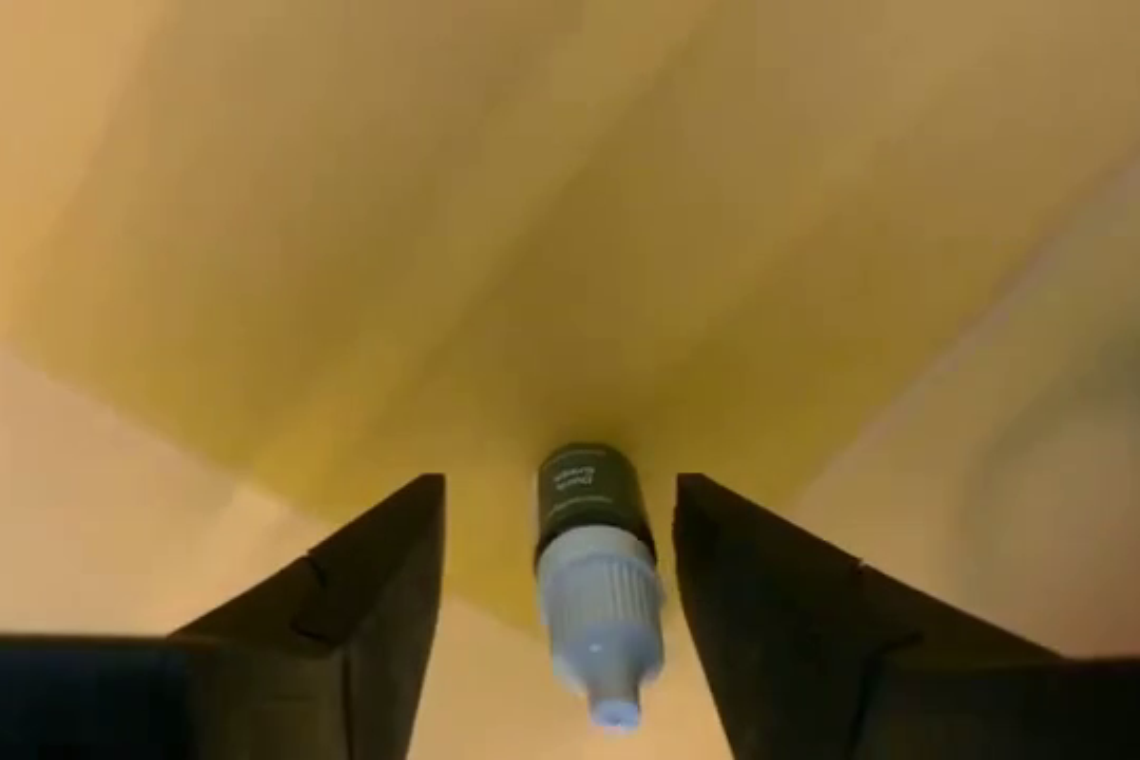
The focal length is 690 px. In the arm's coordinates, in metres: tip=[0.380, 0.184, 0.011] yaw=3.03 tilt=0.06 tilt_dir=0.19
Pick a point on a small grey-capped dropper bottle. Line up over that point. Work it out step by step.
Small grey-capped dropper bottle: pixel (600, 592)
Going straight down, the gripper lands at: (555, 505)
Error right in the picture ≈ 0.005 m
Error up in the picture ≈ 0.003 m
Picture right, in the arm's axes = (cos(yaw), sin(yaw)) = (cos(3.03), sin(3.03)) = (-0.994, 0.111)
Picture up, in the arm's axes = (-sin(yaw), cos(yaw)) = (-0.111, -0.994)
Move = error right × picture right + error up × picture up = 0.005 × (-0.994, 0.111) + 0.003 × (-0.111, -0.994) = (-0.005, -0.002) m
New position = tip + move = (0.380, 0.184) + (-0.005, -0.002) = (0.375, 0.182) m
Length of the move = √((-0.005)² + (-0.002)²) = 0.005 m
Already lined up (within 0.02 m)? 0.005 < 0.02, so yes
